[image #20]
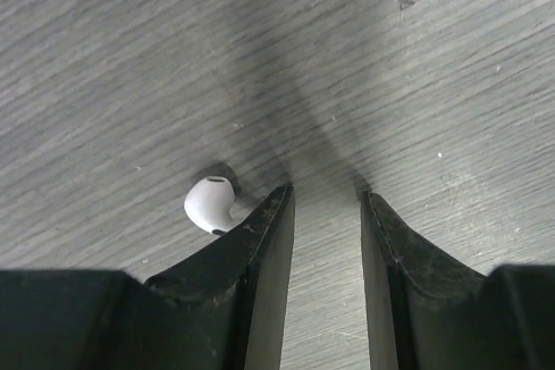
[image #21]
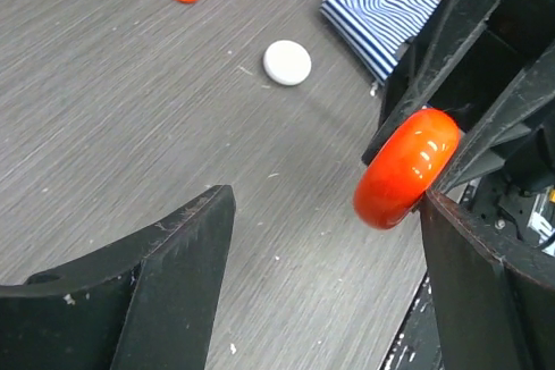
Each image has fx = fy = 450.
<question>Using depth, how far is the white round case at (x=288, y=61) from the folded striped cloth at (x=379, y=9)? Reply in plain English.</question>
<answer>The actual distance between the white round case at (x=288, y=61) and the folded striped cloth at (x=379, y=9) is close to 6.2 inches.</answer>
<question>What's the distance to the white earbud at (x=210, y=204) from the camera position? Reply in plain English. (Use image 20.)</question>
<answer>The range from the camera to the white earbud at (x=210, y=204) is 5.4 inches.</answer>
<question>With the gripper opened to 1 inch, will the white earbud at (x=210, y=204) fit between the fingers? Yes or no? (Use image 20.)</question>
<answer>yes</answer>
